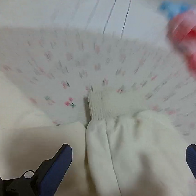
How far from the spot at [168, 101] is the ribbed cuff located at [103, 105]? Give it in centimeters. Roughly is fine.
14 cm.

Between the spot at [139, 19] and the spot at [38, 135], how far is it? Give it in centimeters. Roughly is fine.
44 cm.

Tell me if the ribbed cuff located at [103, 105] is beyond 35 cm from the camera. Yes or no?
No.

